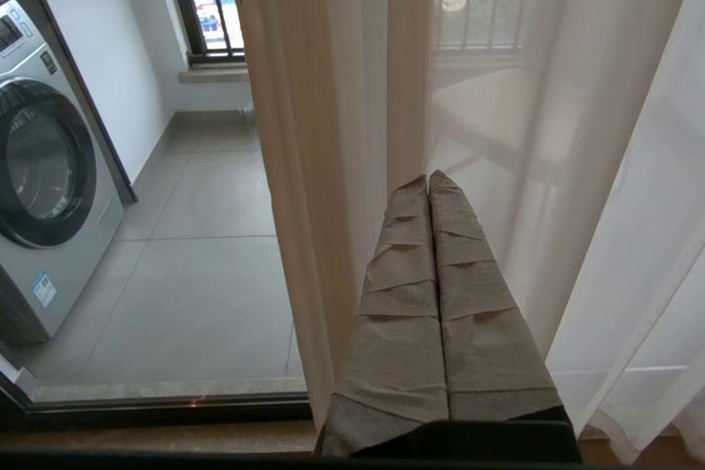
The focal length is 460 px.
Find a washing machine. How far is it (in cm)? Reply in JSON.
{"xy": [22, 203], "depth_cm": 122.4}
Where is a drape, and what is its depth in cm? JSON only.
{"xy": [612, 84], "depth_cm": 53.9}
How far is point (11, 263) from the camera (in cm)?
121.2
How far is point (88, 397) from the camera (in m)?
1.27
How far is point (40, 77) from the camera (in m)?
1.31
